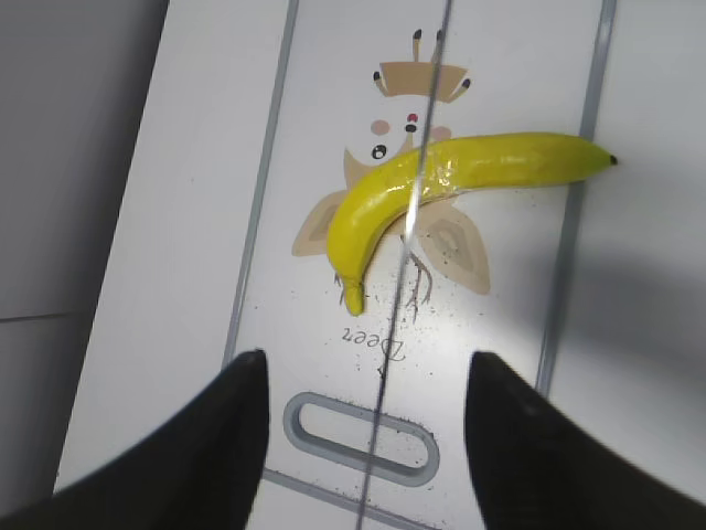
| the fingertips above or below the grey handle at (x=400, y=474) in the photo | above |
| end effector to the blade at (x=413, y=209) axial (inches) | 9.0 |
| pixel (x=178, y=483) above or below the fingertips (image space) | below |
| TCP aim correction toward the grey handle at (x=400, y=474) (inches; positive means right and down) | 1.0, 7.5 |
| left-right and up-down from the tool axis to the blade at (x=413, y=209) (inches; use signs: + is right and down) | 1.3, 0.9 |
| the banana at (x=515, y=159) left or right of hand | right |
